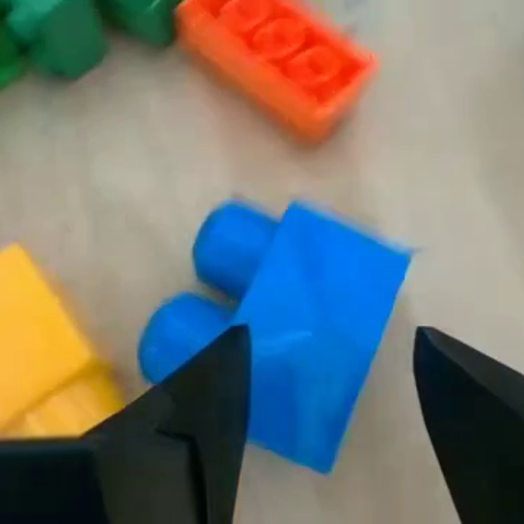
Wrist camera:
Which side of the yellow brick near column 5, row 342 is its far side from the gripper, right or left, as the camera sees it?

left

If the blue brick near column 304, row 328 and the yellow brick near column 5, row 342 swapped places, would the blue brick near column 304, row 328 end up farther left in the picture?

yes

